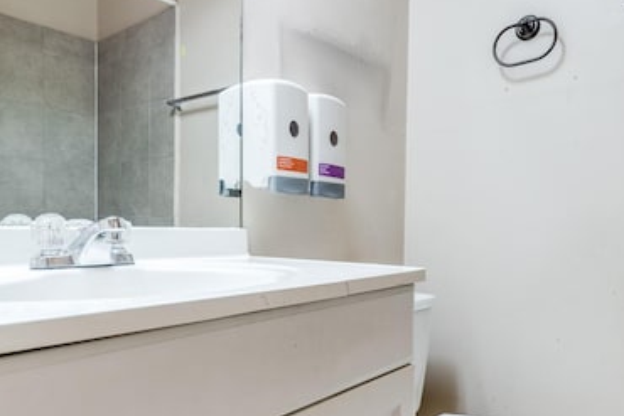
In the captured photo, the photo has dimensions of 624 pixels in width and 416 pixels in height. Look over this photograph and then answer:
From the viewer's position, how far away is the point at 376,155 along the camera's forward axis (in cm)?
163

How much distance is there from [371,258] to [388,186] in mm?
249

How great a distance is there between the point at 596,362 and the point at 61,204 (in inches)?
51.8

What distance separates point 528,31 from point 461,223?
0.56 metres

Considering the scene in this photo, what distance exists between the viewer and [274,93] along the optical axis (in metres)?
1.25

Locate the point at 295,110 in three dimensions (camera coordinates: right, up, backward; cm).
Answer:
(-4, 23, -129)

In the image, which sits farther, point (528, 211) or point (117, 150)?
point (528, 211)

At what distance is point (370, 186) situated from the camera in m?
1.60

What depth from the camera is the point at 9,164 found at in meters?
0.94

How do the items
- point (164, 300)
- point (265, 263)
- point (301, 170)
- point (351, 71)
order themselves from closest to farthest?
1. point (164, 300)
2. point (265, 263)
3. point (301, 170)
4. point (351, 71)

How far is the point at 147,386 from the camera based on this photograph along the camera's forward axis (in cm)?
46

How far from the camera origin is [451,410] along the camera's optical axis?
1.51m

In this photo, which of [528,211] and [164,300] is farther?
[528,211]

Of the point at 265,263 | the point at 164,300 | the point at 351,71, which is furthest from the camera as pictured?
the point at 351,71

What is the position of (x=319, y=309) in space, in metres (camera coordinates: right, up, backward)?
(0.01, -0.13, -0.65)

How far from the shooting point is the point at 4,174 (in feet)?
3.04

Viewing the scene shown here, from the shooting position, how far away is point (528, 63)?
145 cm

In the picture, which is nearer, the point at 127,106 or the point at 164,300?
the point at 164,300

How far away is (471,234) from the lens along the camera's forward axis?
152cm

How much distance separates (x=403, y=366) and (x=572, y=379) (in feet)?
2.49

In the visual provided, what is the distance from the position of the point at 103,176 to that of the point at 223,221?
30 centimetres

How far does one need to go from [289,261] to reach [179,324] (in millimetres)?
576

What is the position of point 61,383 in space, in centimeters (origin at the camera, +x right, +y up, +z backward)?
(-20, -14, -40)
